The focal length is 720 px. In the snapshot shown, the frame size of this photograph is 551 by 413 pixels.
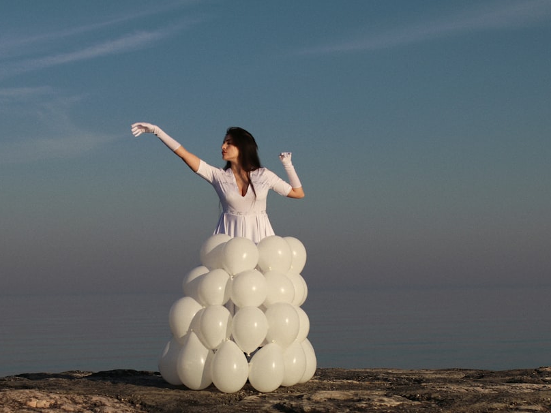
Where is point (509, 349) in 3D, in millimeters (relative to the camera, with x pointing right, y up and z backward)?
(5443, -3335, -17182)

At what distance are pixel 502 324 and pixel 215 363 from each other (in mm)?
20833

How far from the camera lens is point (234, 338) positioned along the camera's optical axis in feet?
20.6

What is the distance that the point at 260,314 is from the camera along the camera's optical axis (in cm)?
627

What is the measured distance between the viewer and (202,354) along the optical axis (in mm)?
6215

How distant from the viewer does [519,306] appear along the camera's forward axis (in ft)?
125

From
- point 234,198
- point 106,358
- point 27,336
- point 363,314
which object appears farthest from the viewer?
point 363,314

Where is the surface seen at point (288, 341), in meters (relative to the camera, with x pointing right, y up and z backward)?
(0.12, -1.20, -6.46)

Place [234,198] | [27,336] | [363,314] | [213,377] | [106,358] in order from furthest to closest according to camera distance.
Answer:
[363,314] > [27,336] > [106,358] > [234,198] > [213,377]

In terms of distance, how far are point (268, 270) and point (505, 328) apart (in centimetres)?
1826

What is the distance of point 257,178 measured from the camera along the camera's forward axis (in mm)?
7312

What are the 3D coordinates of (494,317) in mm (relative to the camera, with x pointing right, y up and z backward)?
(8447, -4303, -28383)

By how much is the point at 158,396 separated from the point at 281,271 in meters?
1.67

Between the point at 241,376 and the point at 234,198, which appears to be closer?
the point at 241,376

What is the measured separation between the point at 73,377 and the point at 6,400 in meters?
2.36

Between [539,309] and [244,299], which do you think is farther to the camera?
[539,309]

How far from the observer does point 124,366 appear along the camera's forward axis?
1396 centimetres

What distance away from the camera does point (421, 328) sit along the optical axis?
23.2 m

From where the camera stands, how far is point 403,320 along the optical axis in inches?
1060

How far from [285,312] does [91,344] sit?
1346 cm

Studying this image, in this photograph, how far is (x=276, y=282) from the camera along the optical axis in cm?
660

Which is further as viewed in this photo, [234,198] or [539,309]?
[539,309]

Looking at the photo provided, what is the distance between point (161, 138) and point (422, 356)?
34.1 feet
